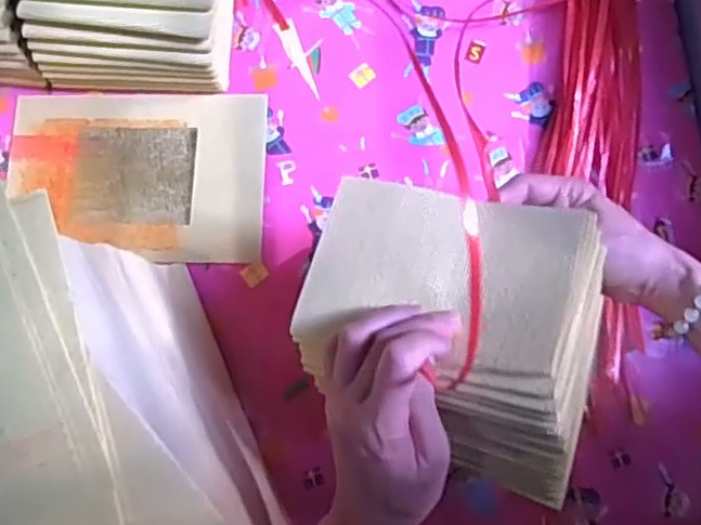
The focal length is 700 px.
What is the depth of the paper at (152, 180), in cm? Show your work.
Endpoints: (8, 180), (264, 180)
True span ≈ 22.7 cm
Span in pixels = 264 − 8 = 256 px
Distance from the camera = focal length × true span ÷ span in pixels = 700 × 22.7 ÷ 256 = 62.1 cm
